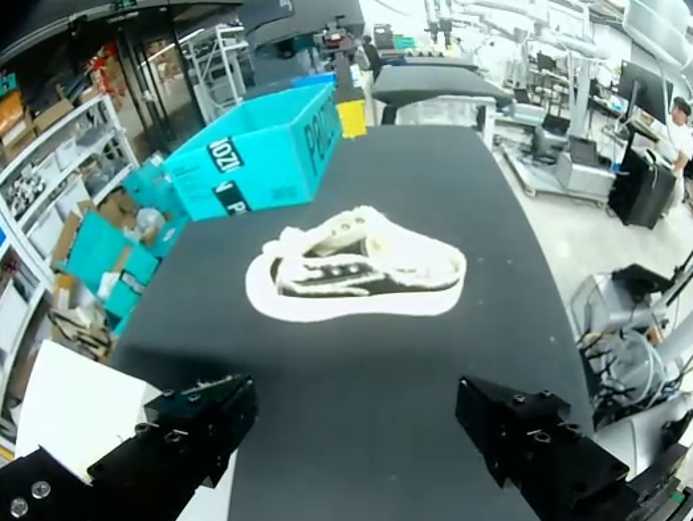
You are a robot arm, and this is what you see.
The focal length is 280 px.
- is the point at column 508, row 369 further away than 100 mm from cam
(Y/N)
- Y
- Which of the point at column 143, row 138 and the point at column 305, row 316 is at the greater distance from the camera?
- the point at column 143, row 138
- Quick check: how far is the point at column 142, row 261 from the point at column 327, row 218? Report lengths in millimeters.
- 1118 mm
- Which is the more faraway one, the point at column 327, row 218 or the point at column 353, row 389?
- the point at column 327, row 218
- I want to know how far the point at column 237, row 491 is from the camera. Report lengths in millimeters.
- 193 mm
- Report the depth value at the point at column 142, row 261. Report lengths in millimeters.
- 1075 mm
